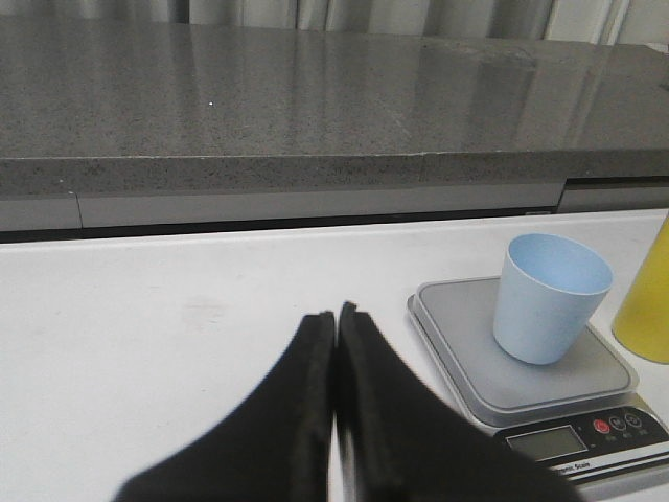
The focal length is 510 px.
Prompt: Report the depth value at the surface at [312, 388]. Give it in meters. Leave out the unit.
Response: 0.085

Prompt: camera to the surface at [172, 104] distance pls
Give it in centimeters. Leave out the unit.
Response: 64.4

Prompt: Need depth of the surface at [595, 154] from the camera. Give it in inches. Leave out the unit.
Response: 25.2

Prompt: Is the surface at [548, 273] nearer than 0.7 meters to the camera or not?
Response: yes

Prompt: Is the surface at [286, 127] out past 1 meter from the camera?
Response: no

